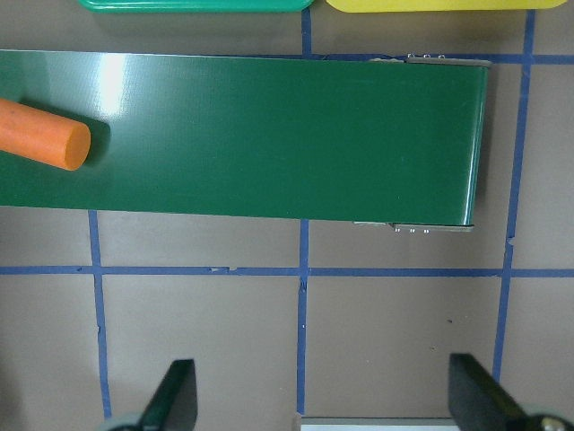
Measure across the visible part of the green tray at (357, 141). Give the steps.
Physical span: about 14.7 cm
Opposite edges: (237, 215), (244, 58)
Span in the image = sqrt((244 - 237)^2 + (215 - 58)^2) = 157 px
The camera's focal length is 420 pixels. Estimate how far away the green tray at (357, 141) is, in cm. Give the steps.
Distance = focal length * physical span / span in the image = 420 * 14.7 / 157 = 39.3 cm
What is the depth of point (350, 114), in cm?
39.3
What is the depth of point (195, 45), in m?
0.449
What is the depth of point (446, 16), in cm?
44.1
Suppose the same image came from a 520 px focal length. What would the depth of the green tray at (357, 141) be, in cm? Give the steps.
Distance = focal length * physical span / span in the image = 520 * 14.7 / 157 = 48.7 cm
